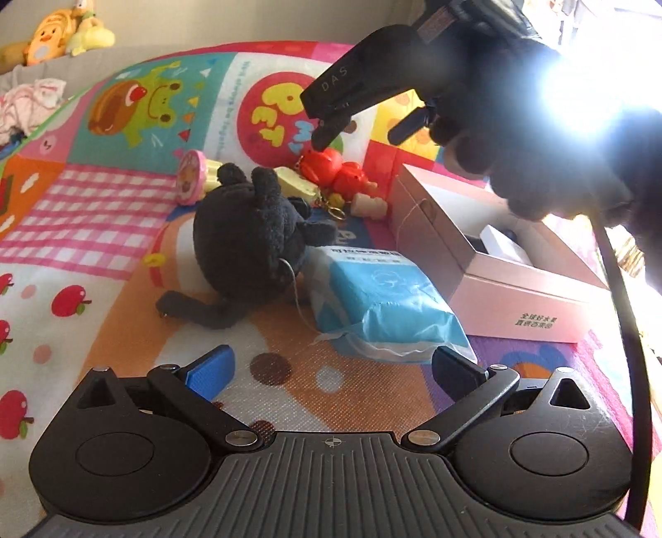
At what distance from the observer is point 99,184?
27.7 cm

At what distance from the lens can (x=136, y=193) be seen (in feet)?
0.914

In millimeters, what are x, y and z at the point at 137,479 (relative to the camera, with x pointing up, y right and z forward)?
(-40, -38, 41)

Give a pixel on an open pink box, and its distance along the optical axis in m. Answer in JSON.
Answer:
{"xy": [496, 265], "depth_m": 0.186}

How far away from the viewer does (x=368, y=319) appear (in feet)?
0.453

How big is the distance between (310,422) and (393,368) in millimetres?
66

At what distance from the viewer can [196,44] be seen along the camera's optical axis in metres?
0.840

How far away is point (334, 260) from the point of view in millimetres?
173

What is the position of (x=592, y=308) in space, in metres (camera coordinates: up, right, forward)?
(-0.034, 0.254, 0.219)

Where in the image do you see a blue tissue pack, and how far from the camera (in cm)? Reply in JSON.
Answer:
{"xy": [384, 298], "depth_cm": 14.5}

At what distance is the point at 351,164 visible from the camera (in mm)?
347

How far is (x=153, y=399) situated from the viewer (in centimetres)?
8.0

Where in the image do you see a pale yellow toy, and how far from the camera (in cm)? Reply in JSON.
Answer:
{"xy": [296, 182], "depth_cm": 32.4}

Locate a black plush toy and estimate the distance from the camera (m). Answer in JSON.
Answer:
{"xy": [248, 244], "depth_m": 0.155}

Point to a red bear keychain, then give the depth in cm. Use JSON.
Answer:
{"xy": [335, 171], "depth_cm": 33.4}

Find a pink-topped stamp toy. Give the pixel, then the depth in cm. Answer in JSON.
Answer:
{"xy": [192, 177], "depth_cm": 26.1}

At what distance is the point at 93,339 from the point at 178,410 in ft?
0.392

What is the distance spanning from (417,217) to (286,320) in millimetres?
155

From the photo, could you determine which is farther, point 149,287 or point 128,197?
point 128,197

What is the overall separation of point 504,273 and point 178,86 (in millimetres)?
414

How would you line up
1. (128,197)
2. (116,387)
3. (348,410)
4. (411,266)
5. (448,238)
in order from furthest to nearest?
(128,197) → (448,238) → (411,266) → (348,410) → (116,387)

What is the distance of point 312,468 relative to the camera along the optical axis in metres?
0.052

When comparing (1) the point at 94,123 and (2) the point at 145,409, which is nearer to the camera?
(2) the point at 145,409
